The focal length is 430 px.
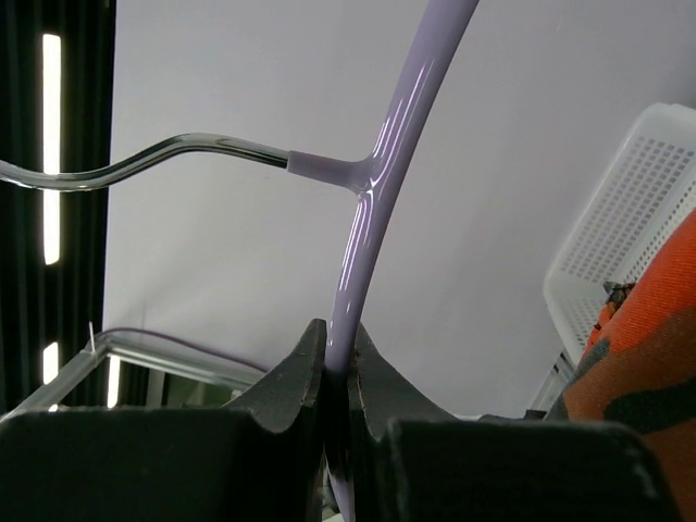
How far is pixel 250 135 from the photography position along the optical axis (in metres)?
0.719

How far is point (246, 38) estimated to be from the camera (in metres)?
0.660

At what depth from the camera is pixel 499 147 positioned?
70.5 cm

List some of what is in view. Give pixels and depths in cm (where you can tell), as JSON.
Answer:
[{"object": "bar", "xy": [370, 185], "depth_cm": 8.4}, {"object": "trousers", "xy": [642, 348]}]

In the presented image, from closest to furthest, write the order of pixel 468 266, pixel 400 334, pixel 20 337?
1. pixel 468 266
2. pixel 400 334
3. pixel 20 337

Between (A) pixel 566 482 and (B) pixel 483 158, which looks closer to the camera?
(A) pixel 566 482

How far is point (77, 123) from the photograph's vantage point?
227.6 cm

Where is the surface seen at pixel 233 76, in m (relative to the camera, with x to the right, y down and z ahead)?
(-0.185, -0.304, 0.684)

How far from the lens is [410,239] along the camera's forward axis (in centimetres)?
77.9

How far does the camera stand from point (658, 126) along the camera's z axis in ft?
1.970

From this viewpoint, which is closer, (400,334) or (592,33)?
(592,33)

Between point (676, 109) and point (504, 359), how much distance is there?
520mm

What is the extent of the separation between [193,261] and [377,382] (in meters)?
0.796

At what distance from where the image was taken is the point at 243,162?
0.738m

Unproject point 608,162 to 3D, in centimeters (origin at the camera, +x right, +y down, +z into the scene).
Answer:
(43.4, -17.0, 70.3)

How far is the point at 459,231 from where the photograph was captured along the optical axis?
76.7cm

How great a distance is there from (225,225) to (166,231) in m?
0.116

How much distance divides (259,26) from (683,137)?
643mm
